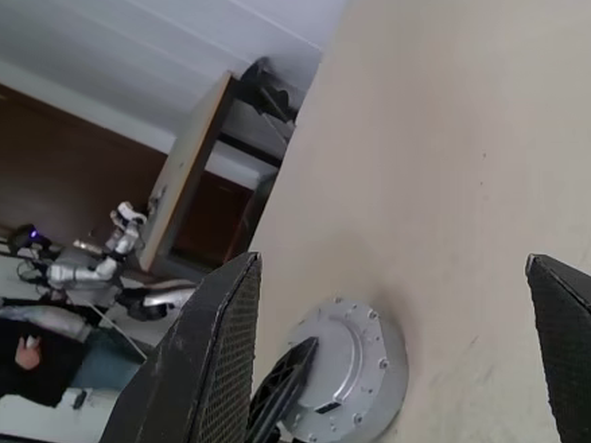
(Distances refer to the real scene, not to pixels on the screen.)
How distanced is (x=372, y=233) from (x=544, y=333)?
1.004ft

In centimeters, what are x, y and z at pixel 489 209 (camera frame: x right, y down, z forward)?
(10.9, -0.7, 29.0)

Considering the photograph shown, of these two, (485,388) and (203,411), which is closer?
(203,411)

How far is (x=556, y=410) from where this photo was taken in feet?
0.30

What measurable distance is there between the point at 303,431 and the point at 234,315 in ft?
0.81

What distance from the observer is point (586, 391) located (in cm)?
7.8

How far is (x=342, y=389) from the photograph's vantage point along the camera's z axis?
301 mm

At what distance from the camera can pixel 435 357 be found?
290 mm

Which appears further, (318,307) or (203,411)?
(318,307)

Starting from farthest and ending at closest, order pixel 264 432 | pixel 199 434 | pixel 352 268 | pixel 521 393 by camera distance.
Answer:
pixel 352 268, pixel 264 432, pixel 521 393, pixel 199 434

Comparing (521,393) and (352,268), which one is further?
(352,268)

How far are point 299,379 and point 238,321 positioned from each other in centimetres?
24.1

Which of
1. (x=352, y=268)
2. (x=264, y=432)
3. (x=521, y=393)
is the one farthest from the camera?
(x=352, y=268)

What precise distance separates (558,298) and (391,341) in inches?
8.96

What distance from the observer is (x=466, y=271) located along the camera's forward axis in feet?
0.95

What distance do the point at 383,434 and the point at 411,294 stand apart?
3.26 inches

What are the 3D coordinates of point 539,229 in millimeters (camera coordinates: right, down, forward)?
(119, 4, 251)

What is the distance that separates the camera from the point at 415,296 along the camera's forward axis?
324mm

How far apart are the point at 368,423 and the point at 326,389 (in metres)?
0.03

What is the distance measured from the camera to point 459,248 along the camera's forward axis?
0.988ft

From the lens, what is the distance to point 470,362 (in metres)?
0.26

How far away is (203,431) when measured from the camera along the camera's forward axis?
7.0 centimetres

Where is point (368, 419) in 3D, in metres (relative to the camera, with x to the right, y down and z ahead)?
(0.040, 0.108, 0.293)
